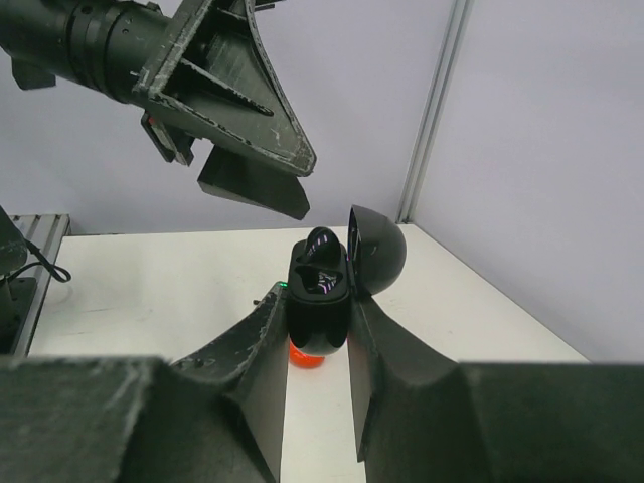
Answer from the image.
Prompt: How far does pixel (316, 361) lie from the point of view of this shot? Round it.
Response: About 0.46m.

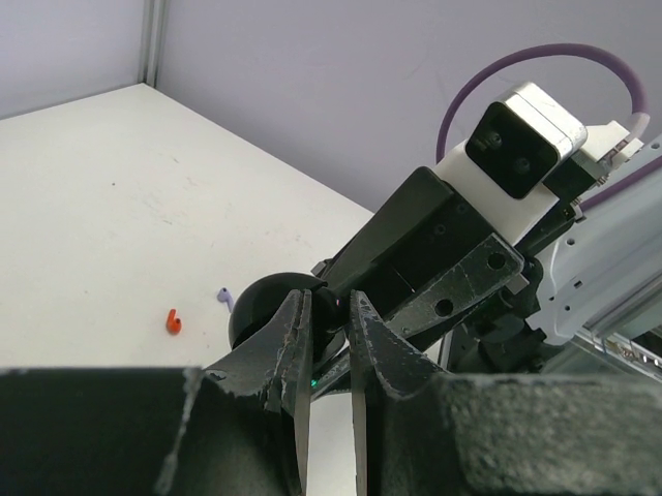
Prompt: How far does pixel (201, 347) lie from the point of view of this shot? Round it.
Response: About 0.44m.

